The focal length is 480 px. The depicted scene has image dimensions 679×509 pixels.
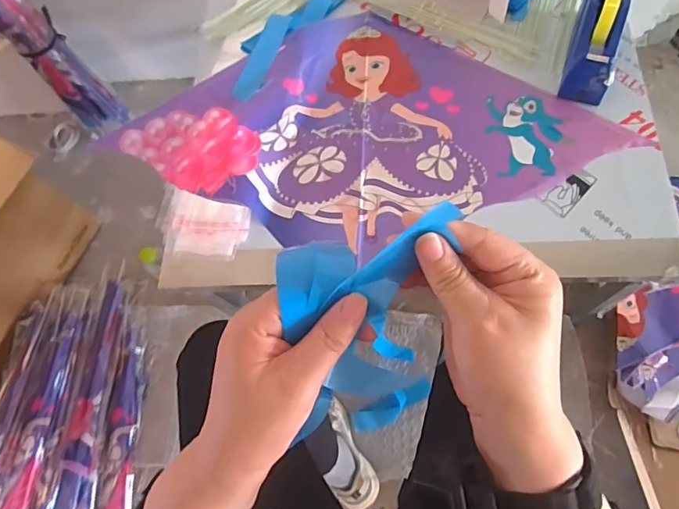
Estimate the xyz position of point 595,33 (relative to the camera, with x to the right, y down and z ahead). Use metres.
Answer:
(0.400, -0.344, 0.684)

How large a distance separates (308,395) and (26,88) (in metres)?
1.518

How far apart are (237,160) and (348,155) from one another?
176 mm

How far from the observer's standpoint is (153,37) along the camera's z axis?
1308 mm

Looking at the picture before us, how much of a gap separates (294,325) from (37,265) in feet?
3.572

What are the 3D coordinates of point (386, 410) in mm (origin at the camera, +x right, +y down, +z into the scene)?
(107, 331, 1027)

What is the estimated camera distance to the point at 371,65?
0.826 m

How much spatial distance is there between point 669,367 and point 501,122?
59.8cm

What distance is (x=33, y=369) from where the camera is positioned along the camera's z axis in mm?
1128

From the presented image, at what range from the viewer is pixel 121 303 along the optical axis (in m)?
1.199

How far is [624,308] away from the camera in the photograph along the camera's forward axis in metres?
0.914

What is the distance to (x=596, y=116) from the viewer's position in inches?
28.87

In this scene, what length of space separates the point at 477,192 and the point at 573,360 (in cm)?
53.9

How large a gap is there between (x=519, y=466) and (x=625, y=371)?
30.80 inches

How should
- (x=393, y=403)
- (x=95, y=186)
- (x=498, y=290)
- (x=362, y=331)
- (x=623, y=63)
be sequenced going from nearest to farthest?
(x=498, y=290) < (x=362, y=331) < (x=623, y=63) < (x=393, y=403) < (x=95, y=186)

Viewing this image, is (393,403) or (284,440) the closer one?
(284,440)

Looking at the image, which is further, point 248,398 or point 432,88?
point 432,88

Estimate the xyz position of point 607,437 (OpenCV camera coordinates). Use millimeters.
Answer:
(559, 379, 948)

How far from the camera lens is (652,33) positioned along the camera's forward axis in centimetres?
116.9

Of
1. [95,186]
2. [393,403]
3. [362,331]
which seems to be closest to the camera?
[362,331]

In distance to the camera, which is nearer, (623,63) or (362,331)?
(362,331)

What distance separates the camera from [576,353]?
1.019 meters

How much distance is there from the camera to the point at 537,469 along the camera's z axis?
0.248 metres
